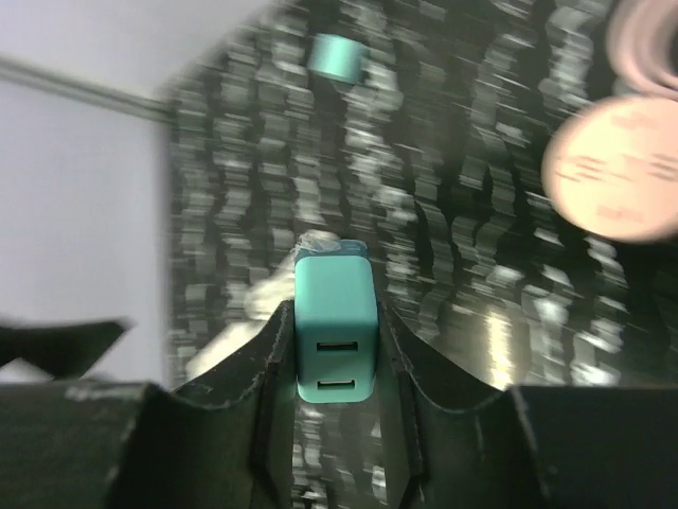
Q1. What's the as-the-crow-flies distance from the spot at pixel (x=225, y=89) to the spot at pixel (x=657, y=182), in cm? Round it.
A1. 59 centimetres.

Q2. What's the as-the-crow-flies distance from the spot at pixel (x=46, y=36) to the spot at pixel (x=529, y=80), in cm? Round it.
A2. 71 centimetres.

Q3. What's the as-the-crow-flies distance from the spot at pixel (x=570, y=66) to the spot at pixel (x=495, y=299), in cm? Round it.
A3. 21 centimetres.

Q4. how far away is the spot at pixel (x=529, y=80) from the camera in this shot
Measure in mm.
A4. 363 millimetres.

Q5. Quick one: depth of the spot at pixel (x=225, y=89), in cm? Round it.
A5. 66 centimetres.

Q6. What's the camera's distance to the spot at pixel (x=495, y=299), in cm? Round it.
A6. 38 centimetres.

